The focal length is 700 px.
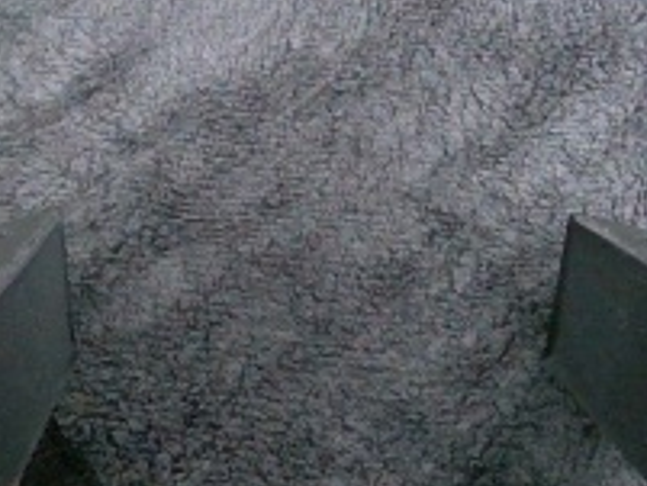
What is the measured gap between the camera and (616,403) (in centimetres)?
8.5

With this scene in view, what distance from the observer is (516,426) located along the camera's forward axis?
0.105 metres

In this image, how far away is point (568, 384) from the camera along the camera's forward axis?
100 mm

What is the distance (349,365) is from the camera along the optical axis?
10.5 cm

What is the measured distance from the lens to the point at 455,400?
4.16 inches

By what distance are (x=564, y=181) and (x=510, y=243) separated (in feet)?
0.050

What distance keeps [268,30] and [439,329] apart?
0.200 feet

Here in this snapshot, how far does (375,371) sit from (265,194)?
0.033 m

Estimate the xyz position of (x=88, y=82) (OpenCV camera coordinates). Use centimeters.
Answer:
(-4.2, -2.9, 11.9)

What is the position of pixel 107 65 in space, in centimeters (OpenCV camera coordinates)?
(-3.9, -3.2, 12.1)

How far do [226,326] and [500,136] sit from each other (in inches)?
2.23

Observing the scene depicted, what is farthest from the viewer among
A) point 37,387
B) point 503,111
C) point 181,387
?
point 503,111

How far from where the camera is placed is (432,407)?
105mm

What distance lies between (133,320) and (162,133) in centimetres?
3.3

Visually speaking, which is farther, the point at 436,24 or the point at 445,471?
the point at 436,24

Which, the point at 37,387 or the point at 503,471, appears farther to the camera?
the point at 503,471

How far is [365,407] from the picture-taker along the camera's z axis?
0.340ft

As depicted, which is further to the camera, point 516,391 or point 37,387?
point 516,391

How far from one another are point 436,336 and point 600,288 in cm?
2.9

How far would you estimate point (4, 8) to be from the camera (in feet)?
0.404

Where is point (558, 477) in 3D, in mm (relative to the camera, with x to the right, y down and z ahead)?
(33, 33, 103)

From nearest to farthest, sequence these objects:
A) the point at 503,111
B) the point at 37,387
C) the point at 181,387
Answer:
the point at 37,387
the point at 181,387
the point at 503,111

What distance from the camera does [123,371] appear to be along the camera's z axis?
102mm
